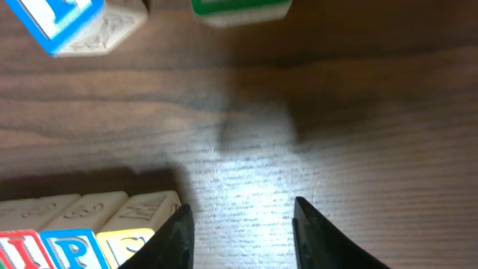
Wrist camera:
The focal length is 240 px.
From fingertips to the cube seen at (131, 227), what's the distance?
approximately 48 mm
